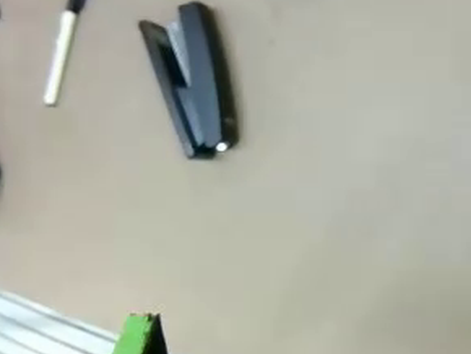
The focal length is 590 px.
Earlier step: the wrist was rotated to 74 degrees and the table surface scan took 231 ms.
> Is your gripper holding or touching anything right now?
No, I can't see the gripper holding or touching anything.
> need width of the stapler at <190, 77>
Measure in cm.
5.3
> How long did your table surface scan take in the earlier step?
231 ms
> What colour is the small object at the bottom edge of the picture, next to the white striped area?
It is bright green with a black part beside it.
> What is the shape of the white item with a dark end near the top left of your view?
Long and thin
